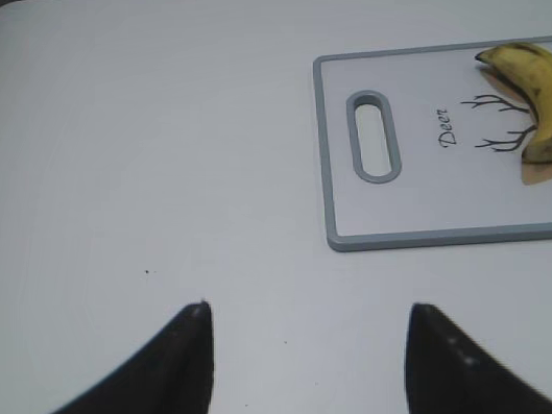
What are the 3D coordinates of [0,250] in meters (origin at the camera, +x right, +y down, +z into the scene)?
(-0.221, 0.035, 0.426)

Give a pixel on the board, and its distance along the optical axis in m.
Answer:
[463, 237], 0.374 m

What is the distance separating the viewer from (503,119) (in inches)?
17.10

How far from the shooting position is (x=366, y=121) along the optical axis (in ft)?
1.501

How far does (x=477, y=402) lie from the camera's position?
0.077 m

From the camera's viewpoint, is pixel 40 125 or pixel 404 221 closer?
pixel 404 221

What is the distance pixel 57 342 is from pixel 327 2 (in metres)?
0.436

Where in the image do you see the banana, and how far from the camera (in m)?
[549, 98], 0.407 m

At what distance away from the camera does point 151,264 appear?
1.314ft

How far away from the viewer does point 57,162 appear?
47.7 cm

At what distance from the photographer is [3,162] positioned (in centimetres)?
48.5

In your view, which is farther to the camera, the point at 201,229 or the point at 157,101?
the point at 157,101

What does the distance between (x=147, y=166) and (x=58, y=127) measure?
0.363 ft

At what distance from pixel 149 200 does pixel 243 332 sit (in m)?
0.148

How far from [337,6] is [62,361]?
442mm

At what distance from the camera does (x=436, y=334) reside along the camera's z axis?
0.099m

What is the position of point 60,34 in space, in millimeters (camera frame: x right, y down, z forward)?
(-244, -195, 596)

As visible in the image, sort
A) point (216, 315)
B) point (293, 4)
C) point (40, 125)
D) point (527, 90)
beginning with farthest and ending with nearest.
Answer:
point (293, 4) > point (40, 125) > point (527, 90) > point (216, 315)

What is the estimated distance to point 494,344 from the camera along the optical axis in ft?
1.090
